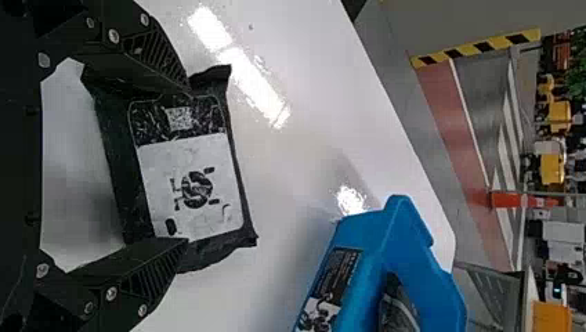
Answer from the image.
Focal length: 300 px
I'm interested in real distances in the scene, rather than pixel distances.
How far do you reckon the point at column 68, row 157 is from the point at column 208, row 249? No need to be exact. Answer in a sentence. That's roughly 4 in.
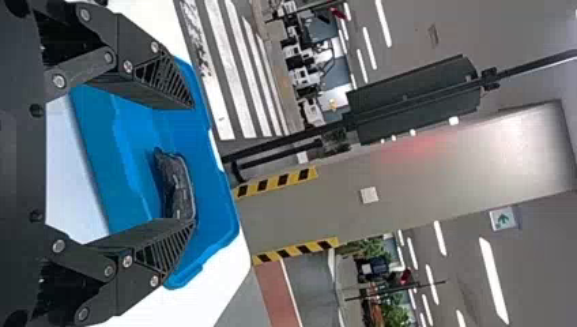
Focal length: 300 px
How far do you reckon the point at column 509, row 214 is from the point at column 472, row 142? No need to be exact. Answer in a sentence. That's roughly 54 in.
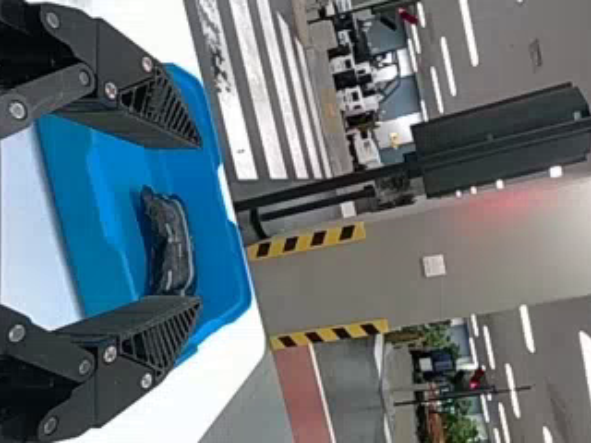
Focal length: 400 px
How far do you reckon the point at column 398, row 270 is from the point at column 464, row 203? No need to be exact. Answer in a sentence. That's roughly 23 in.
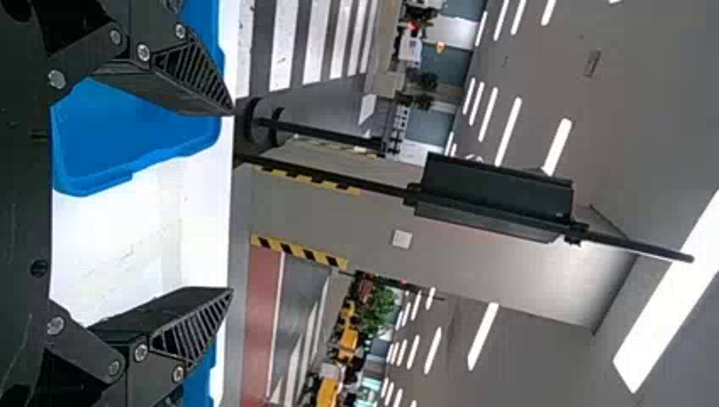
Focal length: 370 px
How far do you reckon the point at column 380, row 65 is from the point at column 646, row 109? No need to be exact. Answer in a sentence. That's roughly 208 in.
